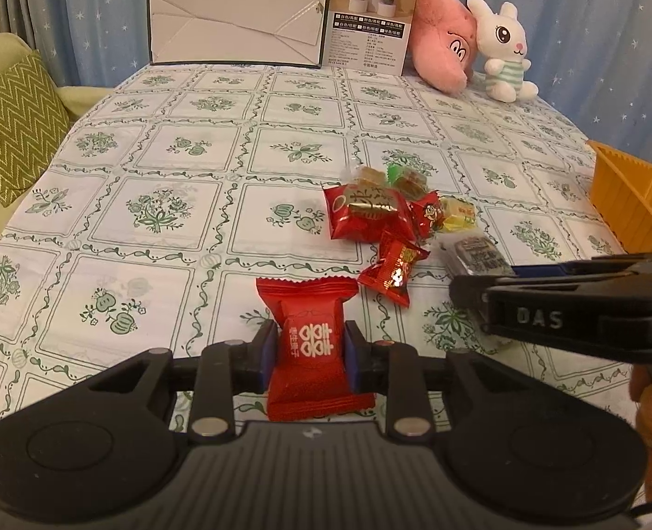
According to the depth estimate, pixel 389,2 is 40 cm from the camera.
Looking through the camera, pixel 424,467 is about 5 cm away.
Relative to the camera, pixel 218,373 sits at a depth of 8 cm.
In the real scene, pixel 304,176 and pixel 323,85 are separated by 22 cm, point to point.
